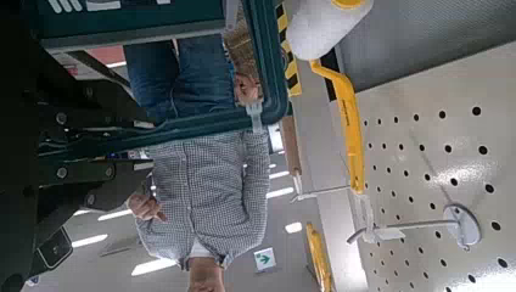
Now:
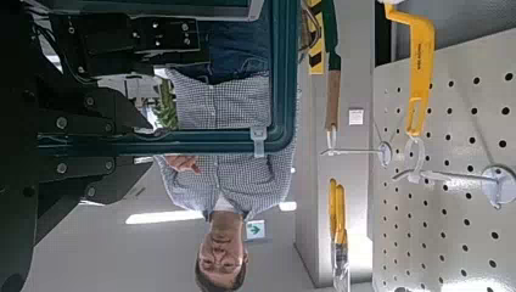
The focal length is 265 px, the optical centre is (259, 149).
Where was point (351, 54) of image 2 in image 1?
hidden
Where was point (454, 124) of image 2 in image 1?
[407, 161]
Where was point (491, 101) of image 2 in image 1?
[433, 139]
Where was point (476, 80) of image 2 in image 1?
[416, 117]
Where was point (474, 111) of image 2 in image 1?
[421, 147]
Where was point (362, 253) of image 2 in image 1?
hidden
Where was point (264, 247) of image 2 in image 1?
[277, 275]
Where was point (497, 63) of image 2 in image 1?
[430, 101]
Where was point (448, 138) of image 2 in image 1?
[406, 173]
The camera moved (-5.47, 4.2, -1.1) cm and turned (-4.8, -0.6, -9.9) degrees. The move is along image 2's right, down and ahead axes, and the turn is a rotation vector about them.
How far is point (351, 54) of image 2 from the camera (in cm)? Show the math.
Same point in image 1: hidden, so can't triangulate
Depth ~ 202.7 cm
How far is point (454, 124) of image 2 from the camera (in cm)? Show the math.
Same point in image 1: (407, 161)
Lens distortion: small
Corrected for the turn = (407, 161) rotated by (4.8, 0.6, 9.9) degrees = (408, 164)
Shift in x = 408 - 454 = -46 px
Pixels from centre = 408 - 259 = 149 px
Depth = (focal length * move right - pixels from centre * move ahead) / shift = (265 * (-5.47) - 149 * (-1.1)) / (-46) = (-1449.55 - (-163.9)) / (-46) = -1285.65 / (-46) = 27.9 cm
